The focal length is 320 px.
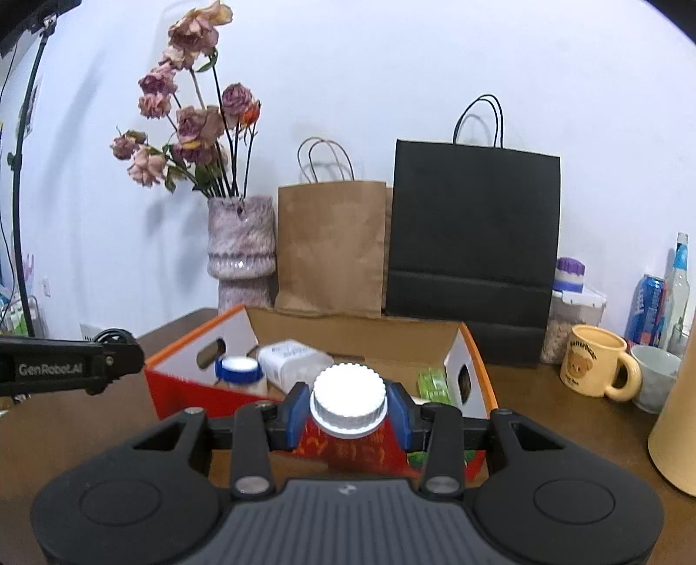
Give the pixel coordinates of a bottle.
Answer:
[679, 287]

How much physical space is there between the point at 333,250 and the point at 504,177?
30.1 cm

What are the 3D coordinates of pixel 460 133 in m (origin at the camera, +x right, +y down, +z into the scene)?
(0.197, -0.320, 0.484)

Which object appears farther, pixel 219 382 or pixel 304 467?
pixel 219 382

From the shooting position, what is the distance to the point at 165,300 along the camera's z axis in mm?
782

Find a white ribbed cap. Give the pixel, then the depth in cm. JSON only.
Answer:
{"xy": [348, 402], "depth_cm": 13.5}

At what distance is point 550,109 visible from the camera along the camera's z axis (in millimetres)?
415

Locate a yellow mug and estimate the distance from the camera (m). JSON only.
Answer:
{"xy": [598, 367], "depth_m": 0.341}

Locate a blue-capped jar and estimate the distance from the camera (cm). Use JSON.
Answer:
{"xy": [239, 374], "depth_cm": 33.0}

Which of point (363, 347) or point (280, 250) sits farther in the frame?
point (280, 250)

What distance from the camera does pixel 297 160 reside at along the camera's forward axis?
1.896ft

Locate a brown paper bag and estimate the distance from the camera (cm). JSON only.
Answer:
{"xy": [333, 248], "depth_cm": 54.0}

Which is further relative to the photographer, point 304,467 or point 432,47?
point 432,47

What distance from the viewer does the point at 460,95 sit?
45.9 cm

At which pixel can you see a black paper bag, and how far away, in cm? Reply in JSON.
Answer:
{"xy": [474, 244], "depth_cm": 43.3}

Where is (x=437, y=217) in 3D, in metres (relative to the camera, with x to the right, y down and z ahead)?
(0.127, -0.140, 0.440)

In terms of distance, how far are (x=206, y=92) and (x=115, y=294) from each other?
68.2 cm

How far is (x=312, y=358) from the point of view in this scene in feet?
1.247

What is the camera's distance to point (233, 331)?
44.3cm

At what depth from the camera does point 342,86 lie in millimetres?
508

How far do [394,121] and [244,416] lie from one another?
0.577 metres

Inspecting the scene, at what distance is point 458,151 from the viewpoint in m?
0.407

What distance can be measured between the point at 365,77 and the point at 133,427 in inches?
26.23
